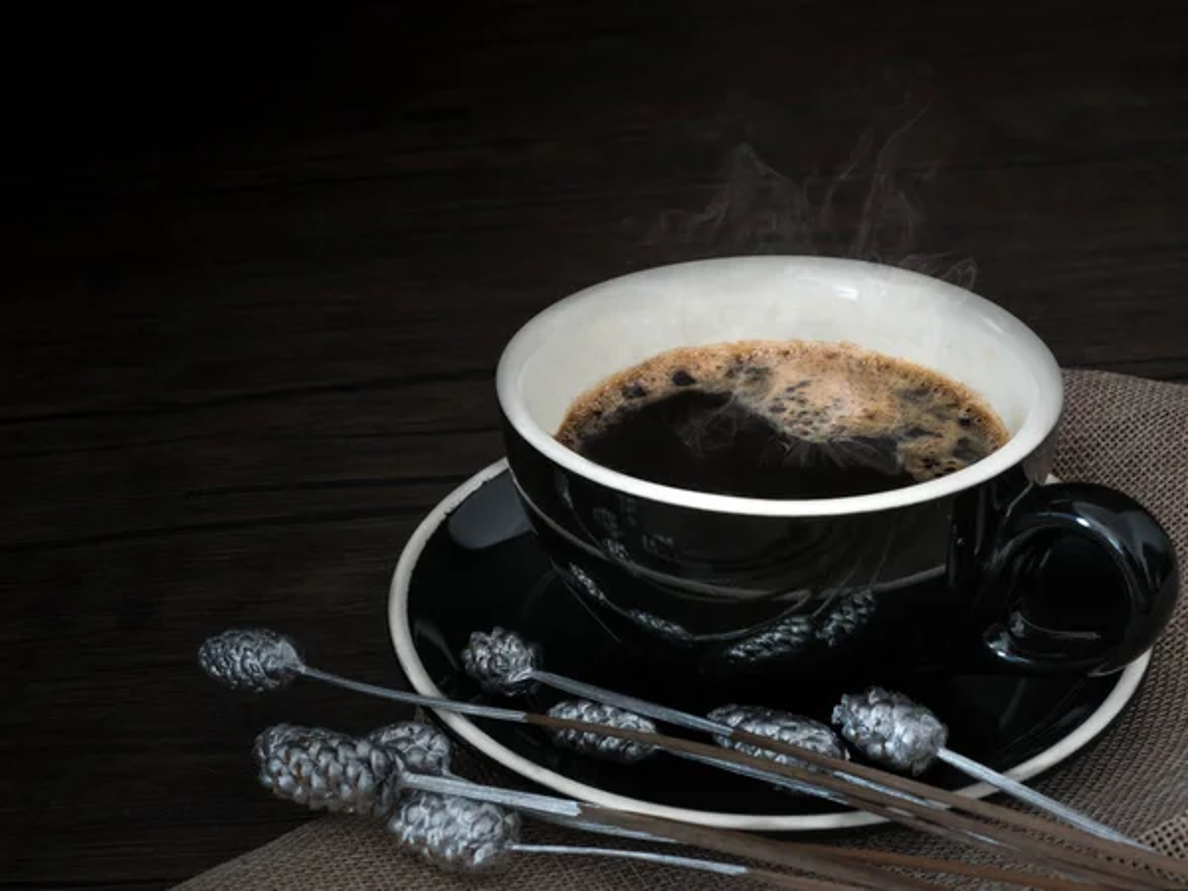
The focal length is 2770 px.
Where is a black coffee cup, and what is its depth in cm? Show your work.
Location: (830, 549)
Edges: (503, 400), (1175, 591)
Apparent span = √((1175 - 503)² + (591 - 400)²) = 699 px
Actual span ≈ 12.6 cm
Distance from the camera = focal length × actual span / apparent span = 2770 × 12.6 / 699 = 49.9 cm
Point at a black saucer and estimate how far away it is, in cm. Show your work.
Location: (533, 604)
Edges: (391, 610), (1074, 753)
Apparent span = √((1074 - 391)² + (753 - 610)²) = 698 px
Actual span ≈ 12.9 cm
Distance from the camera = focal length × actual span / apparent span = 2770 × 12.9 / 698 = 51.2 cm
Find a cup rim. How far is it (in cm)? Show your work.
Location: (753, 505)
Edges: (499, 395), (1062, 406)
Apparent span = √((1062 - 499)² + (406 - 395)²) = 563 px
Actual span ≈ 10.1 cm
Distance from the camera = focal length × actual span / apparent span = 2770 × 10.1 / 563 = 49.7 cm
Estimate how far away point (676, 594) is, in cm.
49.7
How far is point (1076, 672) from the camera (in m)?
0.496
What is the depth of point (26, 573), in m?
0.642
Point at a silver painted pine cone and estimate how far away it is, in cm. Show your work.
Location: (327, 771)
Edges: (254, 751), (398, 789)
Apparent span = √((398 - 254)² + (789 - 751)²) = 149 px
Actual span ≈ 2.6 cm
Distance from the camera = focal length × actual span / apparent span = 2770 × 2.6 / 149 = 48.3 cm
